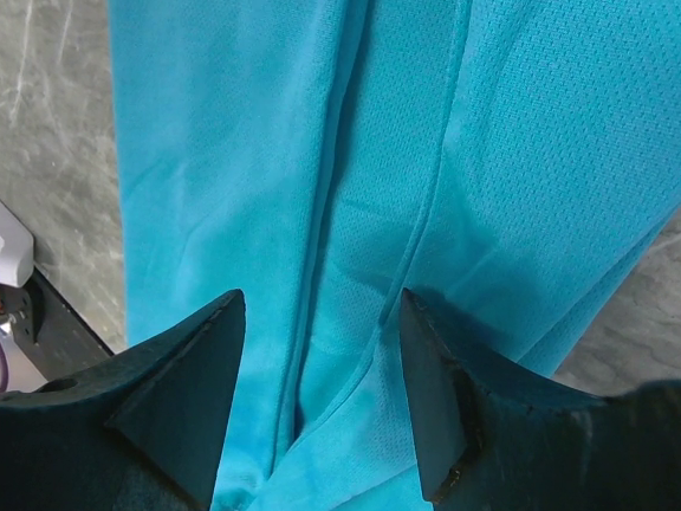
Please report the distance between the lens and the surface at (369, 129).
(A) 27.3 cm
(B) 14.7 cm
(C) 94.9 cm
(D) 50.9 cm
(B) 14.7 cm
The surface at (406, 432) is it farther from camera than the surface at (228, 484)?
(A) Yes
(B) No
(B) No
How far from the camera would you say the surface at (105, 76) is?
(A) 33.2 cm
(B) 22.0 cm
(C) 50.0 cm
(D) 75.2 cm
(B) 22.0 cm
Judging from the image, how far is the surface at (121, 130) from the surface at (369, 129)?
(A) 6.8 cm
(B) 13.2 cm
(B) 13.2 cm
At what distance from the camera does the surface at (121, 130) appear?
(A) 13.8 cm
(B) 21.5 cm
(B) 21.5 cm
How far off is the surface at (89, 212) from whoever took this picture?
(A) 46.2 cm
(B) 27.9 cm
(B) 27.9 cm
